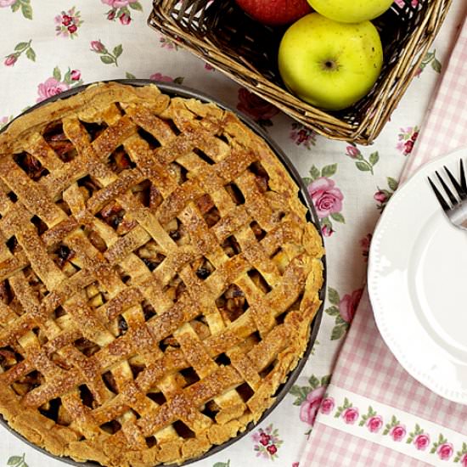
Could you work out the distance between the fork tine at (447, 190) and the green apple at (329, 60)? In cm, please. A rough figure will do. That's roughly 15 centimetres.
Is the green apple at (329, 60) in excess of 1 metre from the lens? no
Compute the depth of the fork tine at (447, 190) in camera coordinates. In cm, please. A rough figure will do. That's 89 centimetres.
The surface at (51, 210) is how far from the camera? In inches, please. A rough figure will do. Close to 33 inches.
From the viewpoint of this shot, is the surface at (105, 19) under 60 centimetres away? no
